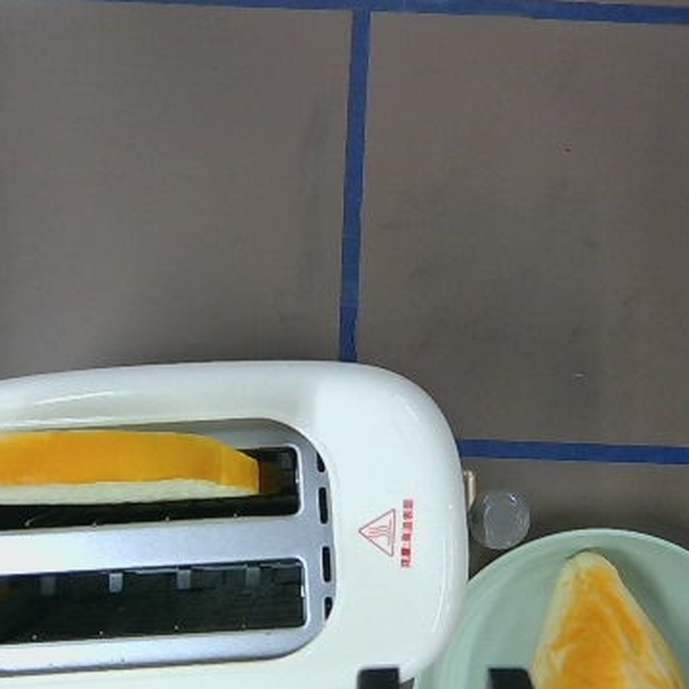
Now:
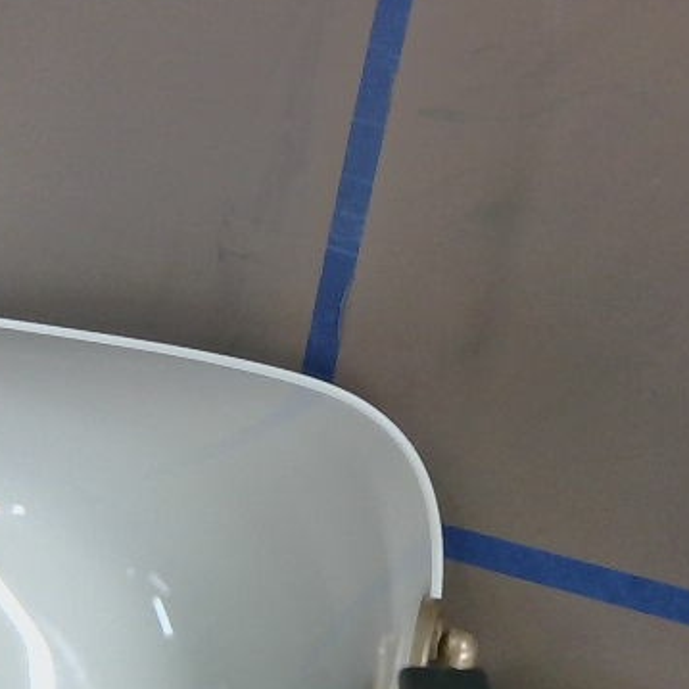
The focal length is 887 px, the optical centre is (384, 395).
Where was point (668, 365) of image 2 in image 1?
[526, 332]
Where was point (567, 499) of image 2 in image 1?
[490, 410]
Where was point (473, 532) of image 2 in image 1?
hidden
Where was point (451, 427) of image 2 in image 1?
[424, 385]
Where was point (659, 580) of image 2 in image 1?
[543, 441]
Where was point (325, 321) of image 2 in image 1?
[346, 343]
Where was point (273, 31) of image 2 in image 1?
[291, 195]
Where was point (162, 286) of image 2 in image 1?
[250, 341]
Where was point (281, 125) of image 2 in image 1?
[303, 244]
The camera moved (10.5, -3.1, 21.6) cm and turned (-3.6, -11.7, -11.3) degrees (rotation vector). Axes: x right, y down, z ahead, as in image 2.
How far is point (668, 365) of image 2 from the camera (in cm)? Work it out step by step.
Match in image 1: (526, 332)
Lens distortion: small
Corrected for the turn = (526, 332) rotated by (3.6, 11.7, 11.3) degrees = (737, 320)
Disparity in x = 737 − 668 = 69 px
Pixels from centre = 737 − 384 = 353 px
Depth = (focal length × move right − pixels from centre × move ahead) ÷ disparity = (887 × 10.5 − 353 × 21.6) ÷ 69 = (9313.5 − 7624.8) ÷ 69 = 1688.7 ÷ 69 = 24.5 cm
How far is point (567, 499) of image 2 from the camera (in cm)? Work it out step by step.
Match in image 1: (490, 410)
Lens distortion: small
Corrected for the turn = (490, 410) rotated by (3.6, 11.7, 11.3) degrees = (680, 394)
Disparity in x = 680 − 567 = 113 px
Pixels from centre = 680 − 384 = 296 px
Depth = (focal length × move right − pixels from centre × move ahead) ÷ disparity = (887 × 10.5 − 296 × 21.6) ÷ 113 = (9313.5 − 6393.6) ÷ 113 = 2919.9 ÷ 113 = 25.8 cm
